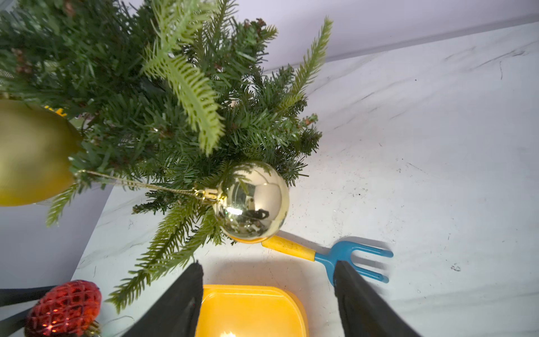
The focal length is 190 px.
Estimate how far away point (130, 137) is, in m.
0.128
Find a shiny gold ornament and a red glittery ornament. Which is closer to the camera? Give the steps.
Shiny gold ornament: at (251, 204), depth ≈ 13.1 cm
Red glittery ornament: at (64, 312), depth ≈ 19.4 cm
Comparison: 13.1 < 19.4
Closer to the camera: shiny gold ornament
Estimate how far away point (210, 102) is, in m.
0.076
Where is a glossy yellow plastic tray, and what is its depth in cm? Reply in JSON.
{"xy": [240, 310], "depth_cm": 35.1}
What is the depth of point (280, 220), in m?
0.143
